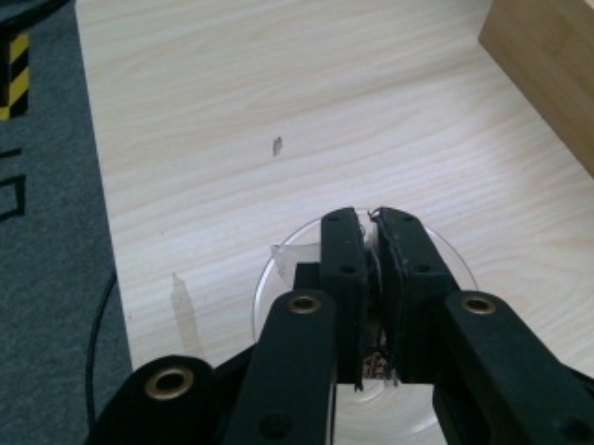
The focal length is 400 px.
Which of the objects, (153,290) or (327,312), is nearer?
(327,312)

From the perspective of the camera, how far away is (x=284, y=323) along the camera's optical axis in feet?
0.224

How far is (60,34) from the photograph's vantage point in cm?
131.5

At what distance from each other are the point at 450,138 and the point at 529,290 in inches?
4.35

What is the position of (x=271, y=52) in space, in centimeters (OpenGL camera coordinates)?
(-1.9, 13.0, -31.1)

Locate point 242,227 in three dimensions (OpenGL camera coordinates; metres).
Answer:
(-0.032, -0.003, -0.244)

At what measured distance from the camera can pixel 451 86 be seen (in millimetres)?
284

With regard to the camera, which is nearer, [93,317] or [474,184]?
[474,184]

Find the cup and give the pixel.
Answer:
(453, 266)

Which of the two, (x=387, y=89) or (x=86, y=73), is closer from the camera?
(x=387, y=89)

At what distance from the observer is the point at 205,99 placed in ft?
0.962

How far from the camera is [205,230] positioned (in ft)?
0.803

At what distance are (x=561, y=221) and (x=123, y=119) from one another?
294 mm

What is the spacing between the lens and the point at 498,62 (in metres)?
0.290

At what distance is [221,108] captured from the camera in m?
0.288

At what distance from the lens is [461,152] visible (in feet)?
0.842

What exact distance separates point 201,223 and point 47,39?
1.392 metres
